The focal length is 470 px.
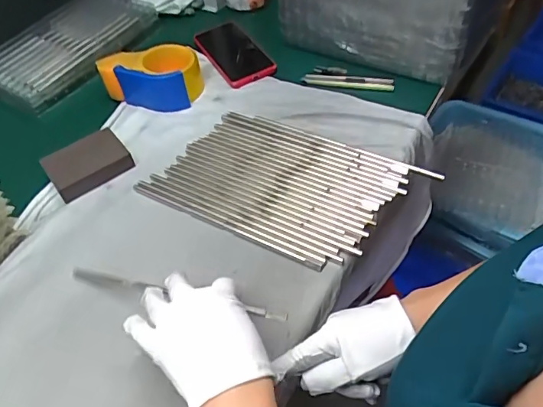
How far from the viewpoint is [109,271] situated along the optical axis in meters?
0.487

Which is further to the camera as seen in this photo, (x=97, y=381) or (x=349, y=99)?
(x=349, y=99)

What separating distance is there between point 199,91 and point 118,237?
277mm

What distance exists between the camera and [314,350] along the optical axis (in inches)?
15.30

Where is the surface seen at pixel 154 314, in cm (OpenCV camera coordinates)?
(-9.8, 9.3, 39.1)

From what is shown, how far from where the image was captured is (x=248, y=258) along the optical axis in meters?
0.485

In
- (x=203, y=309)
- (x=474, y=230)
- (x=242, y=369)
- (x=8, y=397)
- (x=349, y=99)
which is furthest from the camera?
(x=474, y=230)

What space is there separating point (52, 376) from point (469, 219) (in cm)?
65.9

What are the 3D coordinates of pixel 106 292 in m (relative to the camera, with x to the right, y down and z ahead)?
(-0.168, 0.091, 0.477)

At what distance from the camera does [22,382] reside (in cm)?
42.3

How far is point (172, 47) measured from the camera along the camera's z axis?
0.660 meters

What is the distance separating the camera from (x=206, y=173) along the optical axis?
576 millimetres

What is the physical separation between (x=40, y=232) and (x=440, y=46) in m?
0.527

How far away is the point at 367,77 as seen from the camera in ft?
2.131

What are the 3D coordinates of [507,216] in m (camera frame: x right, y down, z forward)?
(0.401, 0.023, 0.796)

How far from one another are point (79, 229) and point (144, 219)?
7.5cm

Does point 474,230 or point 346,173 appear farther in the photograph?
point 474,230

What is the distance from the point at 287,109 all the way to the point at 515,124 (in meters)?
0.546

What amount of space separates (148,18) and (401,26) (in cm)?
40.8

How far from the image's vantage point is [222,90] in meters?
0.673

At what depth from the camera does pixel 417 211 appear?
24.75 inches

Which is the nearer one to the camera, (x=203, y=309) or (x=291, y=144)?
(x=203, y=309)

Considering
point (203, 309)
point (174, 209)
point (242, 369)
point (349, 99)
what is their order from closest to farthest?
point (242, 369) → point (203, 309) → point (174, 209) → point (349, 99)
